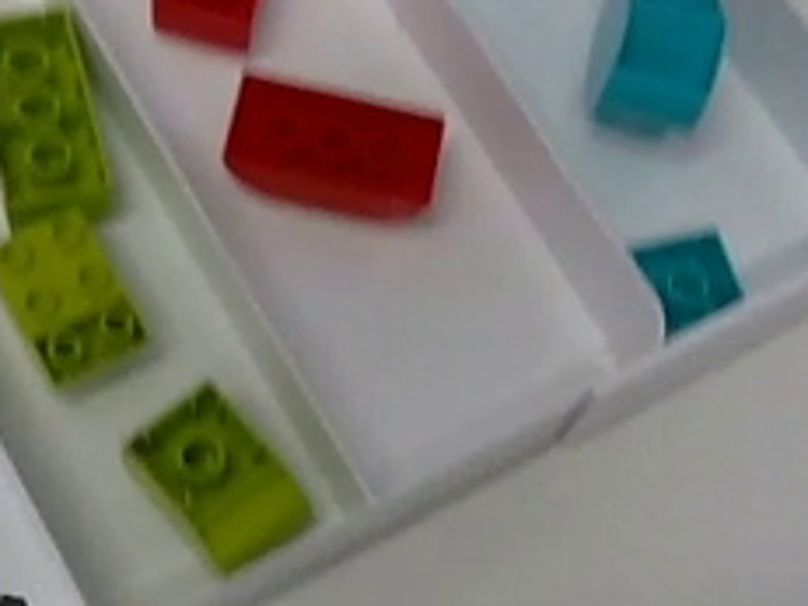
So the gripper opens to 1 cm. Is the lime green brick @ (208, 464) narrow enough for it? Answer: no
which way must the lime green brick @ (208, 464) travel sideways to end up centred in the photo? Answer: right
